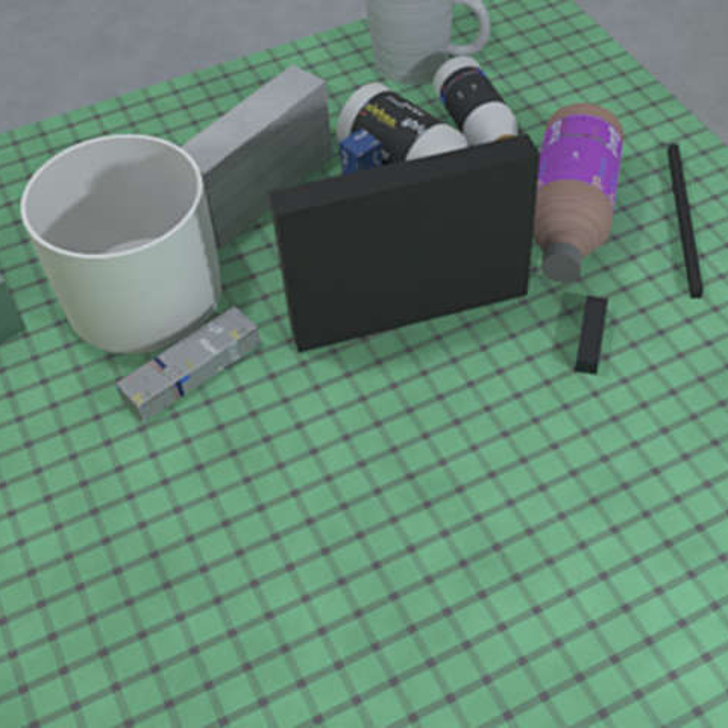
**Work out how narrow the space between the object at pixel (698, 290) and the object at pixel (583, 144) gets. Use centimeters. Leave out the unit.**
4.7

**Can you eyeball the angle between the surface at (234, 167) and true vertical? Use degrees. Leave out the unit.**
0

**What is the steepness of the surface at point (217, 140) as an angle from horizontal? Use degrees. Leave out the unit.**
0

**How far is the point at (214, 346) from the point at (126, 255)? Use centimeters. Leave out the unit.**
9.7

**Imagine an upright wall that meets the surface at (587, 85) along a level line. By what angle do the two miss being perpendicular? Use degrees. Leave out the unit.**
0

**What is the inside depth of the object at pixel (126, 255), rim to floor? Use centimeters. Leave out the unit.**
10.3

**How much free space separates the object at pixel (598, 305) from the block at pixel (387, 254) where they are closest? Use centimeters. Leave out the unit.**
4.5

